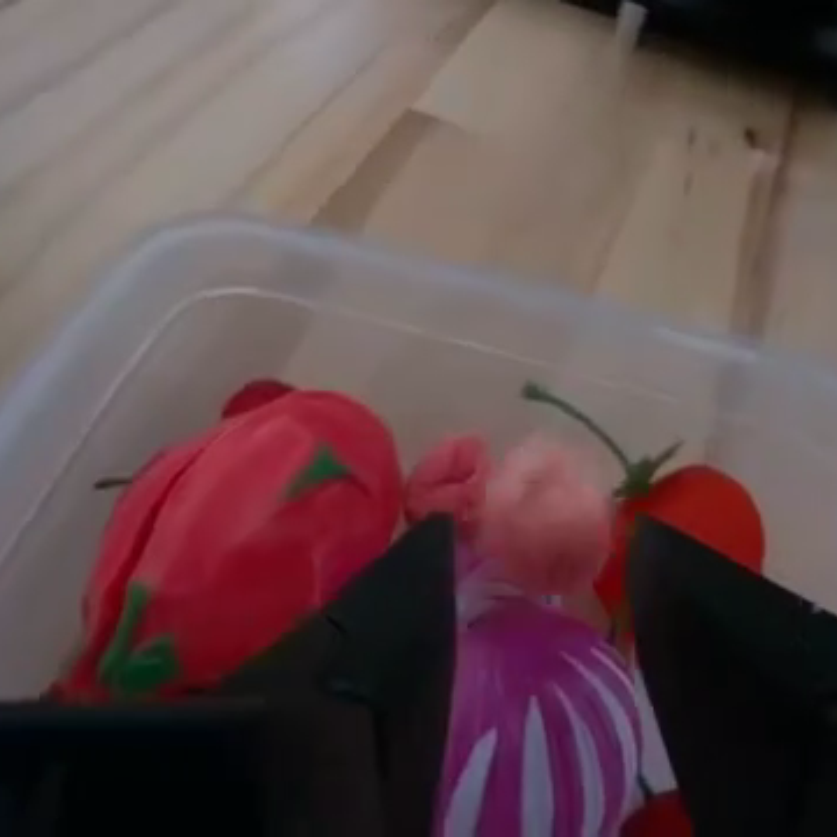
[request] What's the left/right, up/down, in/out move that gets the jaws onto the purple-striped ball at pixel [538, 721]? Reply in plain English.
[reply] Getting the fingertips onto the purple-striped ball at pixel [538, 721] requires moving 0 mm left, 26 mm down and 4 mm back.
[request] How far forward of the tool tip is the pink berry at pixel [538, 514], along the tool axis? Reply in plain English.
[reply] The remaining forward travel before the fingers are even with the pink berry at pixel [538, 514] is 32 mm.
